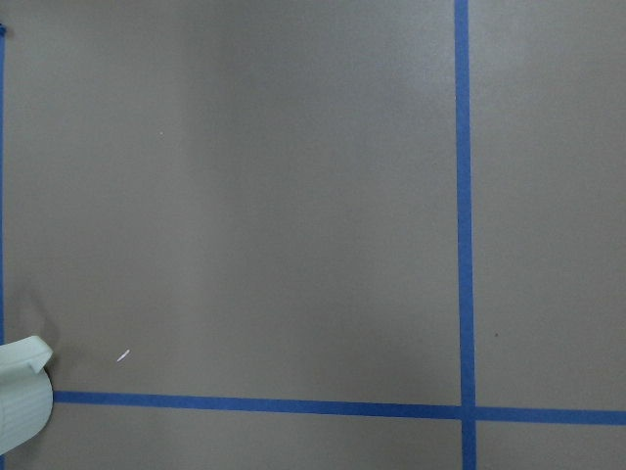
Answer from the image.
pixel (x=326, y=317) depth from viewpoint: 352mm
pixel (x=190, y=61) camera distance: 377mm
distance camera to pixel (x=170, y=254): 374mm
